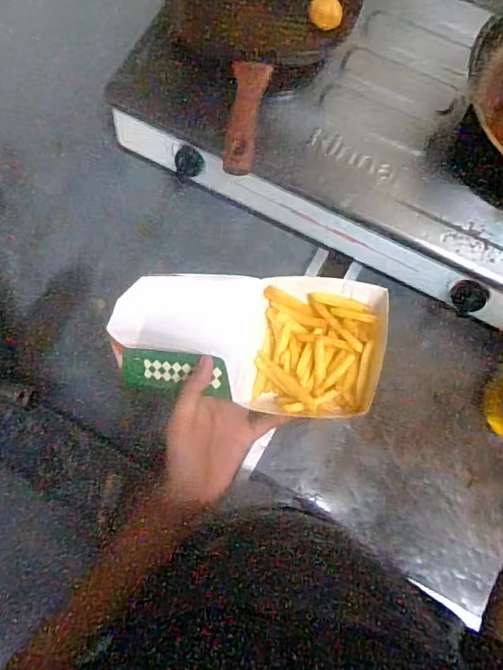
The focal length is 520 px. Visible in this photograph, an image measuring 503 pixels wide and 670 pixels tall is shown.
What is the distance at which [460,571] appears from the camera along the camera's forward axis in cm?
64.8

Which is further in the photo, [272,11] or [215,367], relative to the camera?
[272,11]

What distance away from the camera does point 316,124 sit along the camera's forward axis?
0.679m

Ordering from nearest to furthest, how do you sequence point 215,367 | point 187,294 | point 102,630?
point 215,367
point 187,294
point 102,630

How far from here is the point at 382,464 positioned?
2.266 feet

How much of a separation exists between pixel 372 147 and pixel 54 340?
1.640 ft

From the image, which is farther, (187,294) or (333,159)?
(333,159)

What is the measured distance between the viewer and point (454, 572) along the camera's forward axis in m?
0.648

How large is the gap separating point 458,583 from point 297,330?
419 mm

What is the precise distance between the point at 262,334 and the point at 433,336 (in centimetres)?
32.8

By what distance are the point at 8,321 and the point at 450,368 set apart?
0.594 meters

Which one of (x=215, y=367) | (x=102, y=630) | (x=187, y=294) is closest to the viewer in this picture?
(x=215, y=367)

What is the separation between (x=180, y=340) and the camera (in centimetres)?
49.7

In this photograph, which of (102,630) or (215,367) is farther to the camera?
(102,630)

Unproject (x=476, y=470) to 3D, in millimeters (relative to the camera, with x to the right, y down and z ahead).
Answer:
(292, 176, 677)

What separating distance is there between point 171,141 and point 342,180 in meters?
0.247

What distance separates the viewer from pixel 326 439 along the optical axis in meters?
0.689

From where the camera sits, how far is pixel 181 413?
42.1cm

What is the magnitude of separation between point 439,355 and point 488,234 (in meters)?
0.170

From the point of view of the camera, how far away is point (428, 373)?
28.06 inches

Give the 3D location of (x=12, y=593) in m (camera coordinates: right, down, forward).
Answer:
(-0.303, 0.329, 0.664)

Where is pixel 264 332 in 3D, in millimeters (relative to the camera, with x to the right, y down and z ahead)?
(12, -2, 483)

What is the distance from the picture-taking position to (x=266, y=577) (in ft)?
2.236
